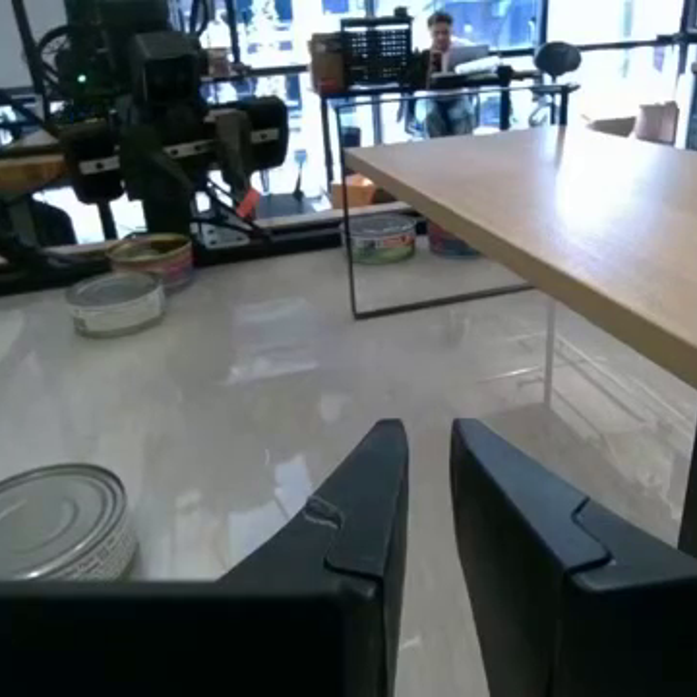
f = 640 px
Centering the claw on the flat-lidded grey tin at column 37, row 529 means moving it 6.6 inches left and 4.7 inches down.
Along where the gripper points, the separation between its tips and the flat-lidded grey tin at column 37, row 529 is 5.6 inches.
